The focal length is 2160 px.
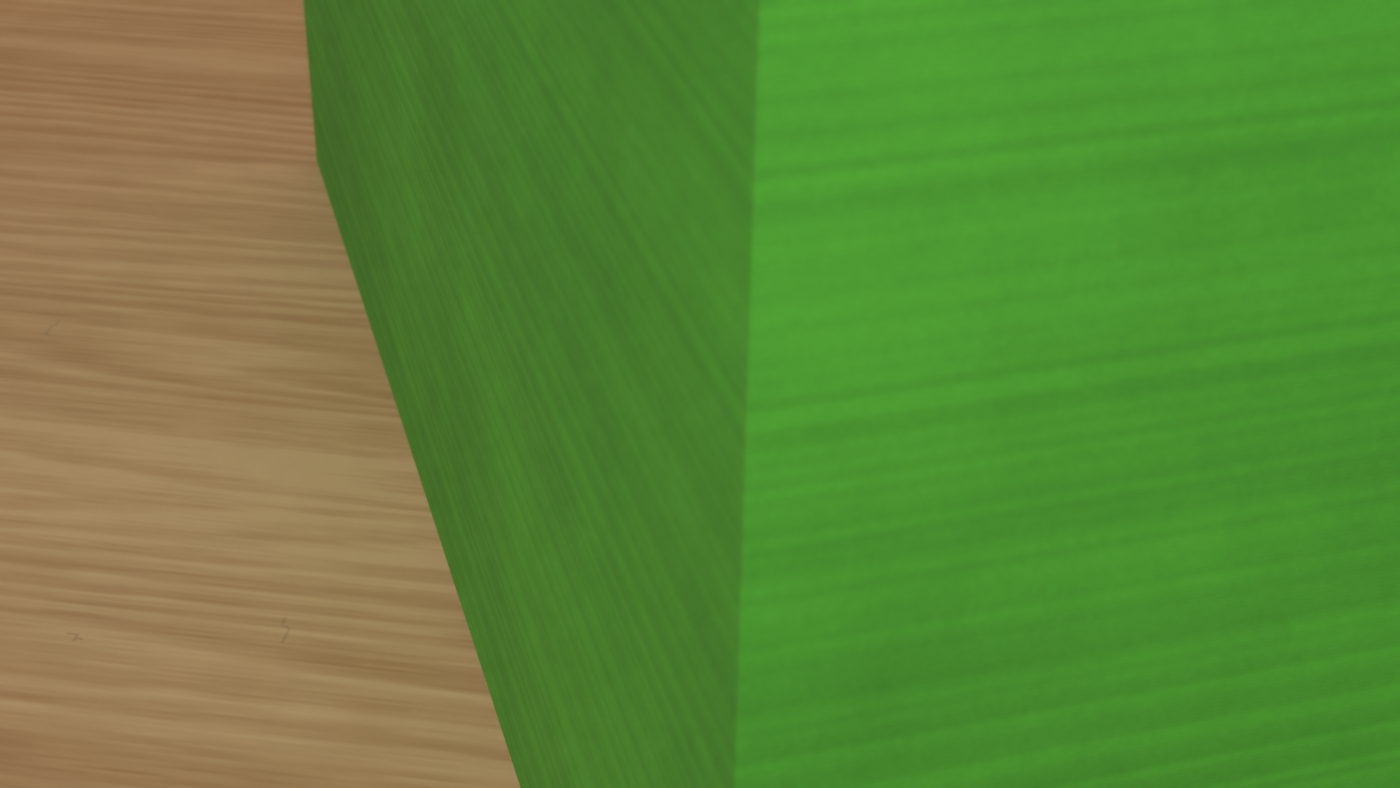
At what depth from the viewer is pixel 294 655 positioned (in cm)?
42.9

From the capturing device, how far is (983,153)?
0.205m

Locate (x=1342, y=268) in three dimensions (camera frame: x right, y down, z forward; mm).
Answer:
(67, -13, 225)

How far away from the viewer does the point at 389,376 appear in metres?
0.515

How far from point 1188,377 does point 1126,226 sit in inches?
0.84

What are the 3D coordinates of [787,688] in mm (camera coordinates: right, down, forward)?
(9, 32, 233)

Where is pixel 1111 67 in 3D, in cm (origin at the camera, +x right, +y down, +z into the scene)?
(3.9, -3.1, 20.4)

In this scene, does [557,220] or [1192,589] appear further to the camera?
[557,220]

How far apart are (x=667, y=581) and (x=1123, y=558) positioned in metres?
0.054

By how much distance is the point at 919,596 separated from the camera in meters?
0.232

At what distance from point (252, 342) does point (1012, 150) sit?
1.167 ft

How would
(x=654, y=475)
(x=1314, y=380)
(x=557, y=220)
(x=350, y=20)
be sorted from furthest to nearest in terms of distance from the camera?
(x=350, y=20) → (x=557, y=220) → (x=654, y=475) → (x=1314, y=380)

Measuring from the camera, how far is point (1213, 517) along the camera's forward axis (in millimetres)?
238

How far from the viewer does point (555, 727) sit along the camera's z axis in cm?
35.0

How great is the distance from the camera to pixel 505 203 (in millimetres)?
329

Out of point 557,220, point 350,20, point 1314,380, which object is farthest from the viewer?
point 350,20

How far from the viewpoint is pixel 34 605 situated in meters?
0.441

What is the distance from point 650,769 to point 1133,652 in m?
0.069

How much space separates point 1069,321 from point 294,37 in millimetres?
521

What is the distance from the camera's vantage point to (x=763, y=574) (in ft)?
0.735

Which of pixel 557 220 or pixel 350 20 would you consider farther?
pixel 350 20

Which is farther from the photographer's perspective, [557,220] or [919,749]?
[557,220]
